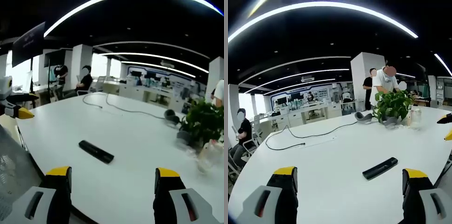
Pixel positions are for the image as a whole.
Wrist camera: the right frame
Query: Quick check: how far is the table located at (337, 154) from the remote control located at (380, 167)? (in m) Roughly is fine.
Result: 0.23 m
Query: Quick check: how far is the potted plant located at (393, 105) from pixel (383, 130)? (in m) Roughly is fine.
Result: 0.22 m
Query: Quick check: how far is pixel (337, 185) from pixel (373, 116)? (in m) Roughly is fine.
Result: 0.83 m
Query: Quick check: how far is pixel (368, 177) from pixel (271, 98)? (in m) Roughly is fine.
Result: 6.50 m
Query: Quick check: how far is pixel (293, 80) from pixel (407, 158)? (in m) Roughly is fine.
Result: 5.89 m
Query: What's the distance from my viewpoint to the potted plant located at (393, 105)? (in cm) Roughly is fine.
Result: 69 cm
